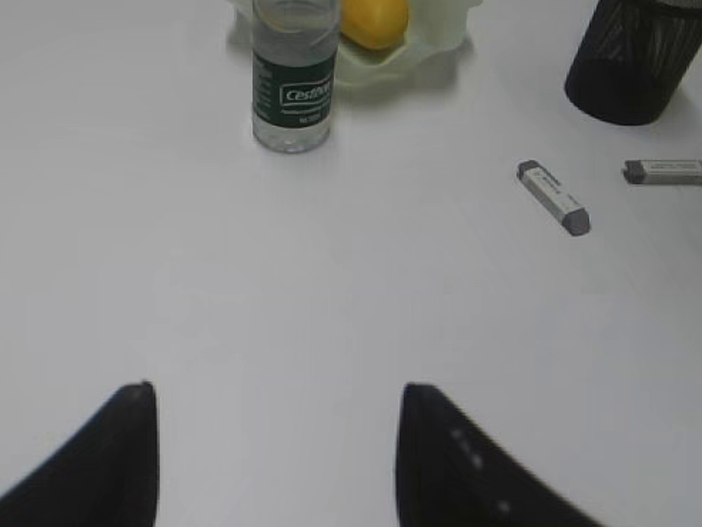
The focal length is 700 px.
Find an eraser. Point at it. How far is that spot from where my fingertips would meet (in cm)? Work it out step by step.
Where the fingertips would meet: pixel (274, 430), depth ≈ 12.0 cm
Eraser: pixel (544, 186), depth ≈ 48.9 cm
Forward = object depth - fingertip depth = 48.9 - 12.0 = 36.9 cm
Right of the fingertips ≈ 19.4 cm
Down from the fingertips ≈ -7.3 cm
Distance = sqrt(forward^2 + right^2 + down^2) = sqrt(36.9^2 + 19.4^2 + (-7.3)^2) = 42.3 cm
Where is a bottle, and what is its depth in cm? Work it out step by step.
Location: (297, 6)
Opposite edges: (253, 40), (337, 40)
Apparent span = 337 - 253 = 84 px
True span ≈ 5.6 cm
Distance = focal length * true span / apparent span = 700 * 5.6 / 84 = 46.7 cm
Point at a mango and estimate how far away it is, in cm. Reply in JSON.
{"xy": [373, 3], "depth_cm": 57.1}
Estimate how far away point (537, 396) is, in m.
0.390
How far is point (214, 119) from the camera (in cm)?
54.3
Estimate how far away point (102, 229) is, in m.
0.464
